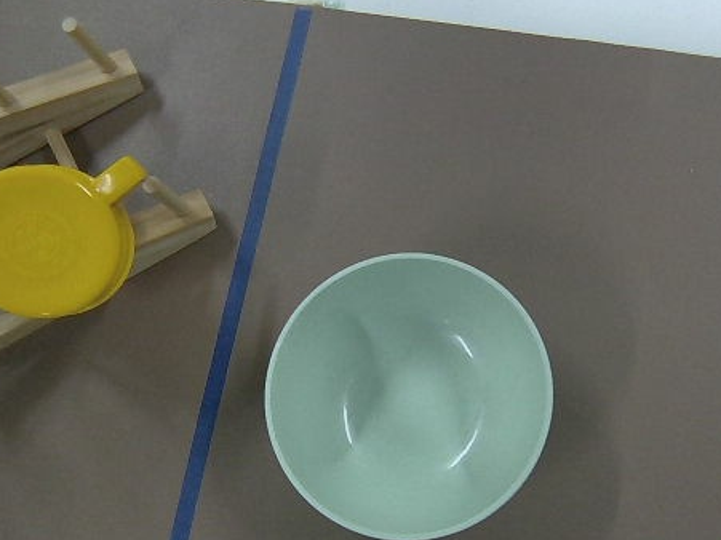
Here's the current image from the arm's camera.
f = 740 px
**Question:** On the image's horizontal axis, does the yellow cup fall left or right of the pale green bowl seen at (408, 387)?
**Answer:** Left.

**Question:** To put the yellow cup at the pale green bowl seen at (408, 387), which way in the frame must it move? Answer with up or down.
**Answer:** Down.

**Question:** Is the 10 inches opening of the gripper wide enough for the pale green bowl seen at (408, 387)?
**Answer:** Yes.

